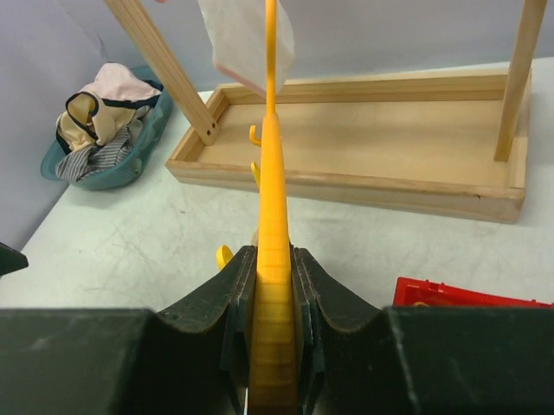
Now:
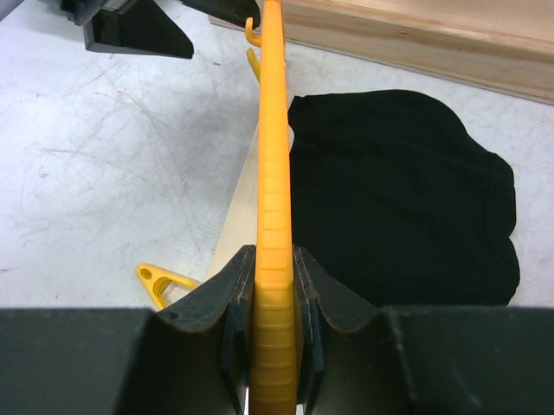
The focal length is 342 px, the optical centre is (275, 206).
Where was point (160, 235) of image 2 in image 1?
hidden
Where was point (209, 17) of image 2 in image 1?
[179, 179]
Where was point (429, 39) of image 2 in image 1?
[296, 183]
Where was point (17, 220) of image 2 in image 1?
hidden
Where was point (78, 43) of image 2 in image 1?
[102, 210]
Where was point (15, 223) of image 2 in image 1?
hidden
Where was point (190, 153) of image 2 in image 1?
[167, 279]
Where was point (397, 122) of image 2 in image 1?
hidden
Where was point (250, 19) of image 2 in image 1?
moved
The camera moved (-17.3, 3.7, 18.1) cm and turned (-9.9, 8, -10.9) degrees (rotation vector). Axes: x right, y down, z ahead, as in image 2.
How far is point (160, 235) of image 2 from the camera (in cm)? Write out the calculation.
Match in image 1: hidden, so can't triangulate
Depth by eye: about 31.0 cm
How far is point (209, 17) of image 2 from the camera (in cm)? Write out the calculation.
Match in image 1: (179, 179)
Lens distortion: small
With the camera's turn undone = (179, 179) rotated by (9.9, -8, 10.9) degrees = (134, 91)
Parallax in x = 134 - 209 = -75 px
Pixels from centre = 134 - 275 = -141 px
Depth = (focal length * move right - pixels from centre * move ahead) / parallax = (342 * (-17.3) - (-141) * 18.1) / (-75) = (-5916.6 - (-2552.1)) / (-75) = -3364.5 / (-75) = 44.9 cm
